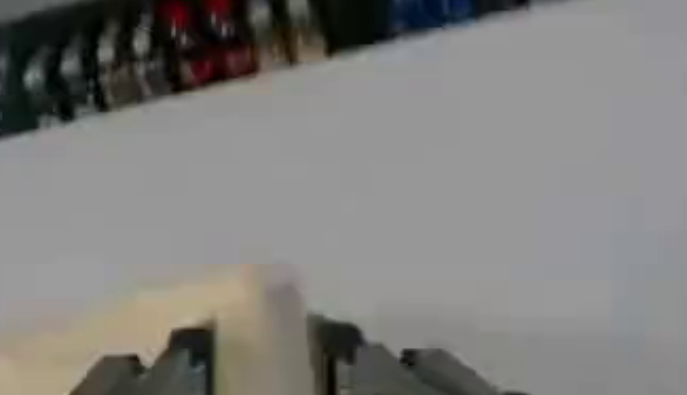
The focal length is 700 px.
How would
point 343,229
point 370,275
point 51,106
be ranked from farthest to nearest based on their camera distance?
point 51,106, point 343,229, point 370,275

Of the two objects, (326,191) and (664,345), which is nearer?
(664,345)

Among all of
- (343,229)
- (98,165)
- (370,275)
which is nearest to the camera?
(370,275)

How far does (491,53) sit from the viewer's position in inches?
17.41

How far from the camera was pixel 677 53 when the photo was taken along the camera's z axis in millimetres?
398

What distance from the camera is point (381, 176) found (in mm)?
355

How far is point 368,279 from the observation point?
0.964ft

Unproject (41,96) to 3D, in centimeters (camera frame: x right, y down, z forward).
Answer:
(-56.4, -18.9, 124.3)

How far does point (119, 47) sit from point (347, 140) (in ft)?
3.255

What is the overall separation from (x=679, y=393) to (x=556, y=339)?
1.56 inches

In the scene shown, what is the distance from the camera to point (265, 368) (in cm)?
25.2

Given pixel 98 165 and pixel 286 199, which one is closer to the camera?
pixel 286 199

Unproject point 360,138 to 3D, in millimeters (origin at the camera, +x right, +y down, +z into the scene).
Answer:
(8, -32, 390)

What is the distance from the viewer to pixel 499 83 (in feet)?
1.345

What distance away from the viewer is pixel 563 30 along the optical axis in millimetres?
450

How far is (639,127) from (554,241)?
92 millimetres

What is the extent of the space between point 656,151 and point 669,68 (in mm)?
77

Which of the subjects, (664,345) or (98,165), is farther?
(98,165)

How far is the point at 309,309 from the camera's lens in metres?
0.285

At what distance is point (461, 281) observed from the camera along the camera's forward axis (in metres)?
0.284

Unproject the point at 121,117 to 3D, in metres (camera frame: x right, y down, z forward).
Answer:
(-0.158, -0.057, 0.481)

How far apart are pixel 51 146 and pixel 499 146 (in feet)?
0.972

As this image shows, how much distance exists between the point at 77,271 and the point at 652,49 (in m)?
0.331
